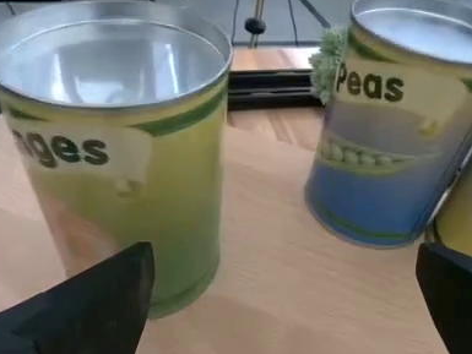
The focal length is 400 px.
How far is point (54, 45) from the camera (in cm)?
11.2
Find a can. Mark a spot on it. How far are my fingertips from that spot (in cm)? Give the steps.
Where the fingertips would meet: at (293, 256), depth ≈ 10.9 cm
Can: at (433, 58), depth ≈ 12.9 cm
Forward = object depth − fingertip depth = 12.9 − 10.9 = 2.0 cm
Right of the fingertips ≈ 4.8 cm
Down from the fingertips ≈ -6.1 cm
Straight-line distance = √(forward² + right² + down²) = √(2.0² + 4.8² + (-6.1)²) = 8.0 cm
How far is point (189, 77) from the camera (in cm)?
11.3
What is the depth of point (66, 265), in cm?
14.5
